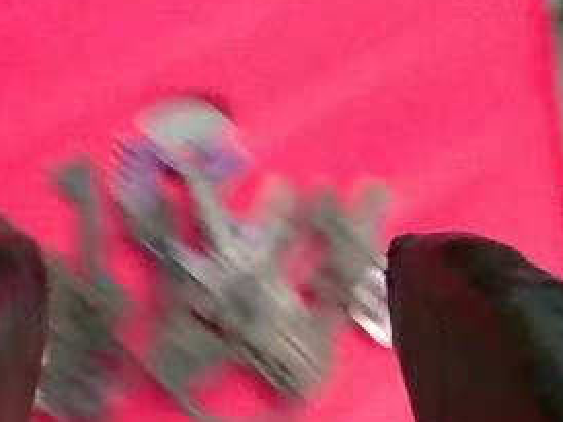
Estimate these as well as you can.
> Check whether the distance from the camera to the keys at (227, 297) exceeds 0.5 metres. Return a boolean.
false
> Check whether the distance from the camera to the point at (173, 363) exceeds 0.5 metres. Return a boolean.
false
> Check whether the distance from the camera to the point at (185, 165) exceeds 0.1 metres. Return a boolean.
true
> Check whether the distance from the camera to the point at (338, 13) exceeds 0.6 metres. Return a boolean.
false
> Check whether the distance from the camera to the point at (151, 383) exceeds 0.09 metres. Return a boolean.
true
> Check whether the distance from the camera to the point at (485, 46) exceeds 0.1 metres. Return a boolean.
true
